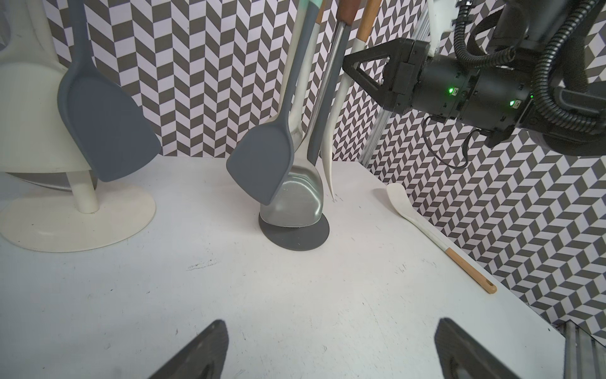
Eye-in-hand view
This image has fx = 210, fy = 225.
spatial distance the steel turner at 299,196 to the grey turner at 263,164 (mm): 85
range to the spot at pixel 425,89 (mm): 238
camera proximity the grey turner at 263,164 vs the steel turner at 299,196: grey turner
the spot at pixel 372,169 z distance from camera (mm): 881
